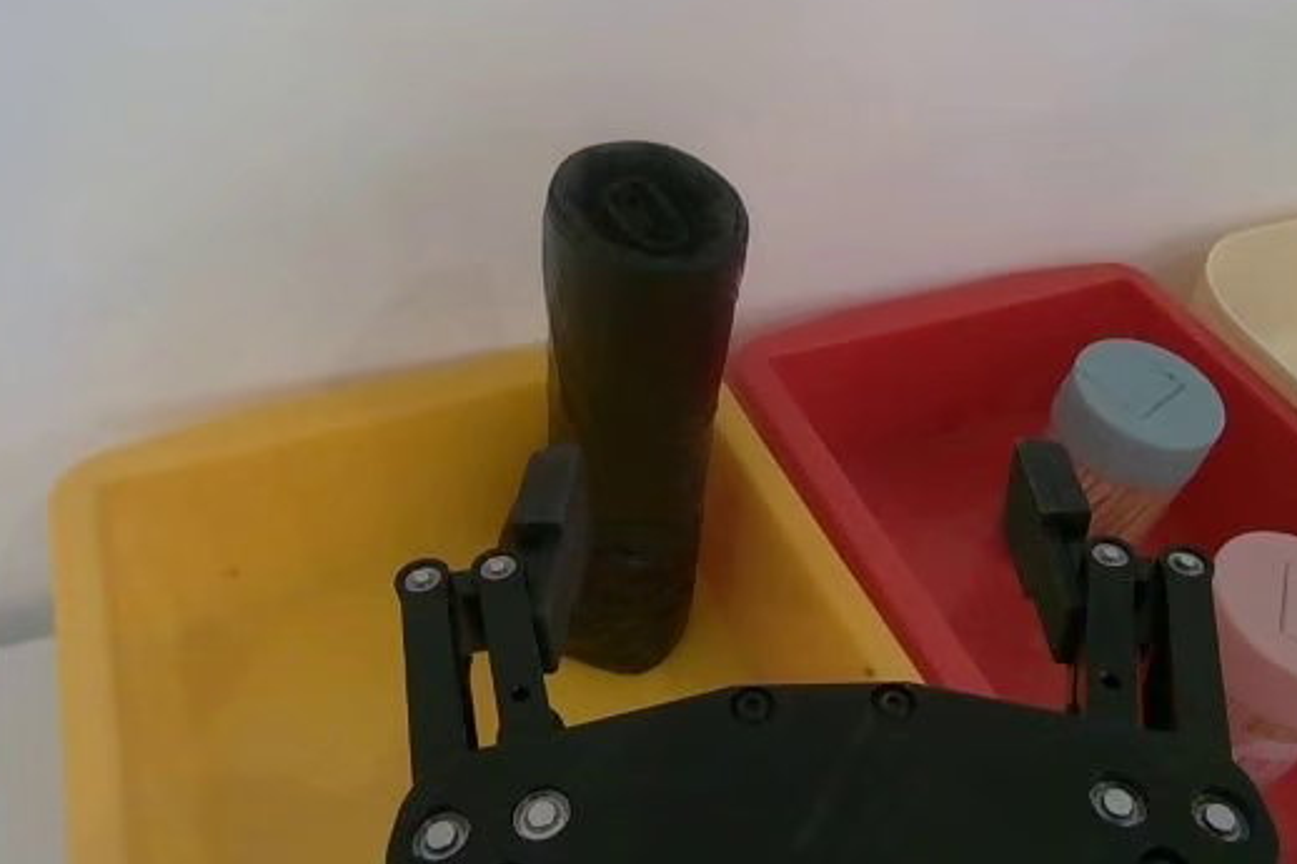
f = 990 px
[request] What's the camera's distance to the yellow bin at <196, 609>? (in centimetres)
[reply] 29.1
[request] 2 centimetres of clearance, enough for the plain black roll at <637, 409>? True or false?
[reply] False
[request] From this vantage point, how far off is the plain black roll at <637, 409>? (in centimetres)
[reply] 22.9
